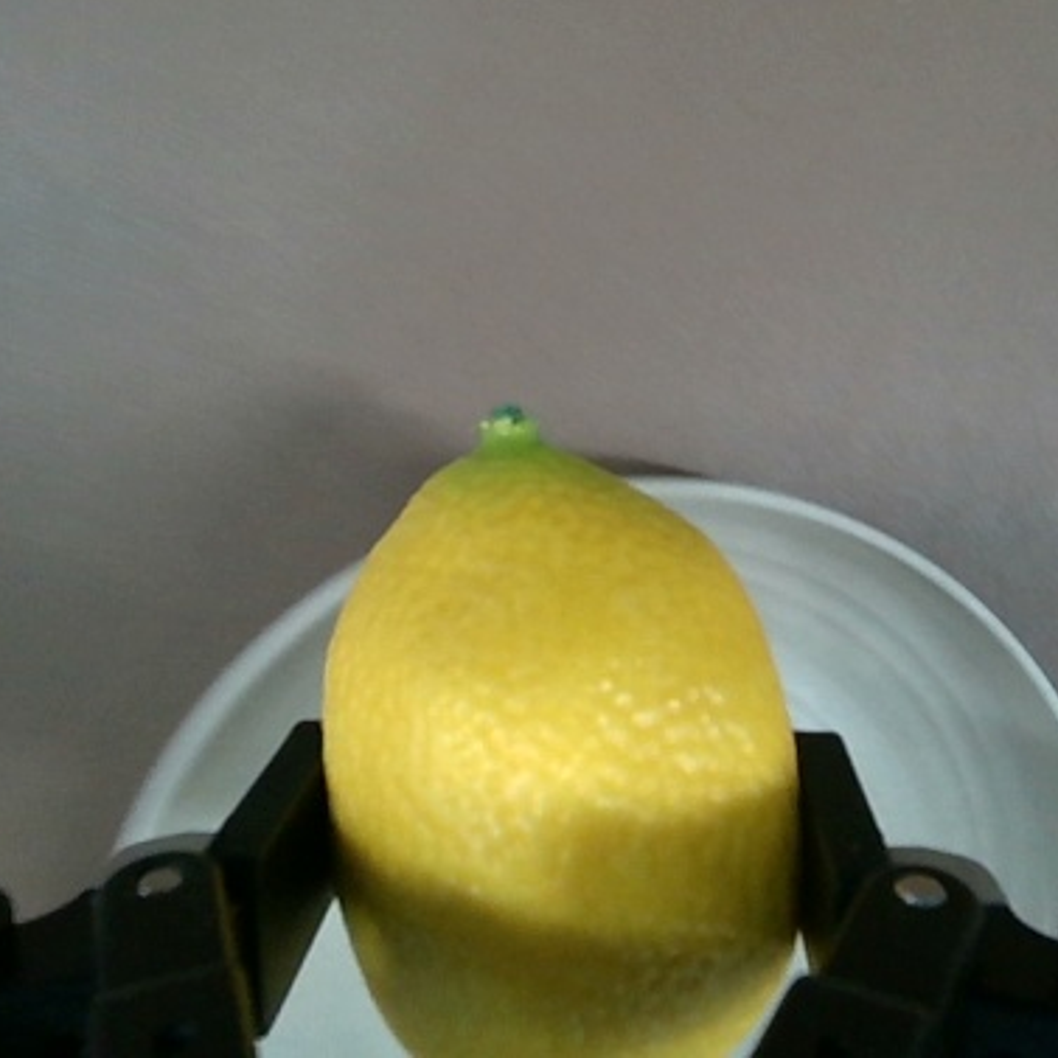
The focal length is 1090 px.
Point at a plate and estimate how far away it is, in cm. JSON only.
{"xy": [969, 750], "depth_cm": 22.3}
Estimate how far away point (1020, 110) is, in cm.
23.8
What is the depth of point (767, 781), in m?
0.13
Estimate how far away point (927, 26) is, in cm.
23.4
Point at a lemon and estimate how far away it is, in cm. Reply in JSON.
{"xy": [562, 756], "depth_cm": 11.9}
